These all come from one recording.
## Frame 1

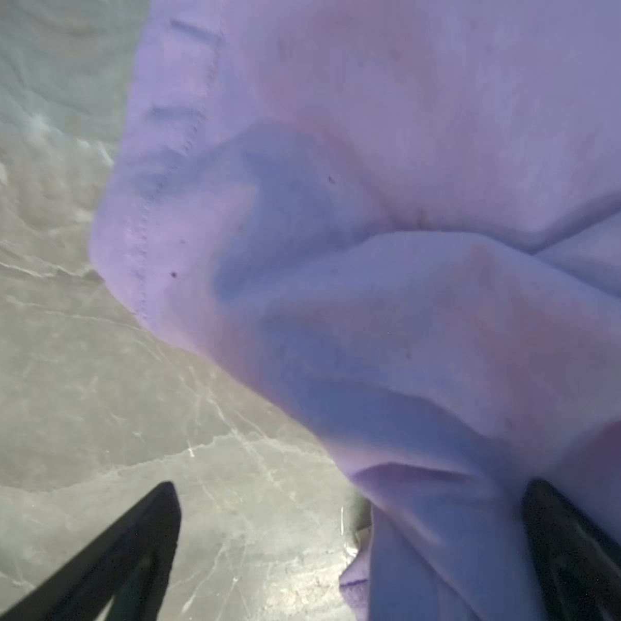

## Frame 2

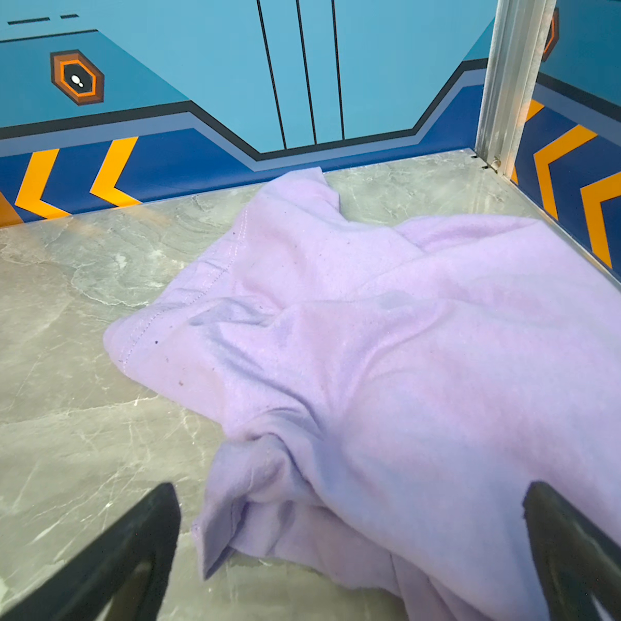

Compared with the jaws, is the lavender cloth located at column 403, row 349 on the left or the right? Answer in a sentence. Measured against the claw, the lavender cloth located at column 403, row 349 lies right.
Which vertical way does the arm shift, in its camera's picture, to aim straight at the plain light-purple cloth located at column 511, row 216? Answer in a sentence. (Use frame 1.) Going by the hand-eye camera, the hand must shift toward the plain light-purple cloth located at column 511, row 216 up.
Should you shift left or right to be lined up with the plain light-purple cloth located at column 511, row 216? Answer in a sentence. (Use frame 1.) Aligning the TCP with the plain light-purple cloth located at column 511, row 216 requires a shift to the right.
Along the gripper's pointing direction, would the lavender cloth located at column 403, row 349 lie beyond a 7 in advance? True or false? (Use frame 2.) False.
